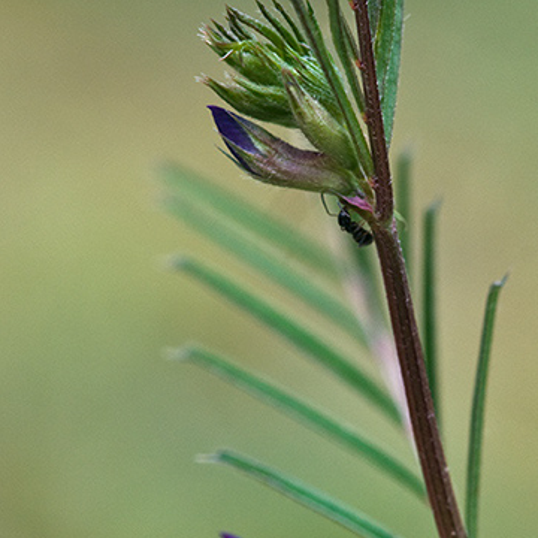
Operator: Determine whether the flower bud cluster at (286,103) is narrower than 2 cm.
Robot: Yes
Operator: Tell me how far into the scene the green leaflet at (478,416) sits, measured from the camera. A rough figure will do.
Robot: 13 cm
